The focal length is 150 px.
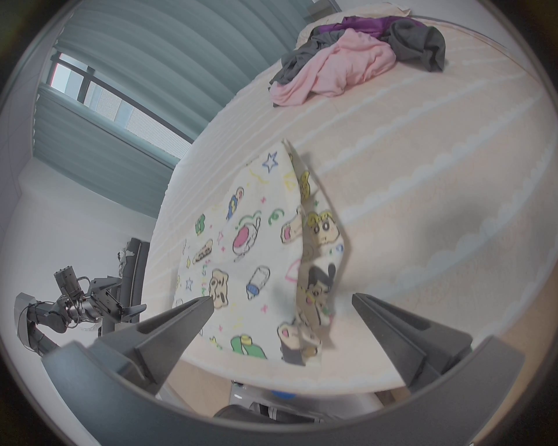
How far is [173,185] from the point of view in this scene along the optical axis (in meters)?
0.899

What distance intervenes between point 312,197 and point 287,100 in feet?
0.933

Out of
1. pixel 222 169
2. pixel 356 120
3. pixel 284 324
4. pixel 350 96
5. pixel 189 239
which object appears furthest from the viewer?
pixel 222 169

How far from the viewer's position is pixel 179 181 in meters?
0.794

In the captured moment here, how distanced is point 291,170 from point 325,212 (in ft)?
0.201

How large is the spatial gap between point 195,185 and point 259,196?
0.452m

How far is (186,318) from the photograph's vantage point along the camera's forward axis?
0.201 feet

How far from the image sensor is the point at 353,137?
0.556ft

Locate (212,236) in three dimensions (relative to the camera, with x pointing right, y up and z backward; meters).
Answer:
(-0.114, -0.023, -0.245)

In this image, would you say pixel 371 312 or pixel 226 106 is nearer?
pixel 371 312

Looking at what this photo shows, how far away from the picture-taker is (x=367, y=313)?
6.8 centimetres

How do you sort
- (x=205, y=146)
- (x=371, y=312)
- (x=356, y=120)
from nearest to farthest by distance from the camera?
(x=371, y=312)
(x=356, y=120)
(x=205, y=146)

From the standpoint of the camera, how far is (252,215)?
186mm

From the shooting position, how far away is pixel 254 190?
0.620ft

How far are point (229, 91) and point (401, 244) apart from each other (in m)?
1.632

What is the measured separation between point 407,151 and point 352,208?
0.299ft

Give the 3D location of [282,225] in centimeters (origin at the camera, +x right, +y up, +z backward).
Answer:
(0.5, -0.2, -15.3)

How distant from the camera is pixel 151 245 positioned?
0.790 meters

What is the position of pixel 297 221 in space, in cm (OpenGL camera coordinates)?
(1.9, 0.2, -14.4)

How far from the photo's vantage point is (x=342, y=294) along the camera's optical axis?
0.396 feet

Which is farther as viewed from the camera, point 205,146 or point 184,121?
point 184,121

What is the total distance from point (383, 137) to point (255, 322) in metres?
0.246
